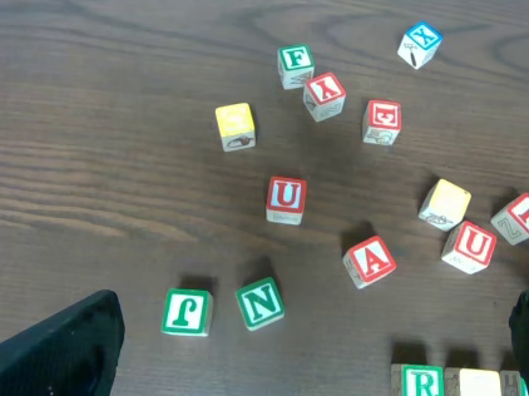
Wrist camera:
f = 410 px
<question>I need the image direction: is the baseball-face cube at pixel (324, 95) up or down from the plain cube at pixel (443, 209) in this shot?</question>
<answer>up</answer>
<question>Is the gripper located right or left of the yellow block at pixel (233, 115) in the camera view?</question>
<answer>right</answer>
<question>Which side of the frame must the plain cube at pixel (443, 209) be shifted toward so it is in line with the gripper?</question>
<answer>left</answer>
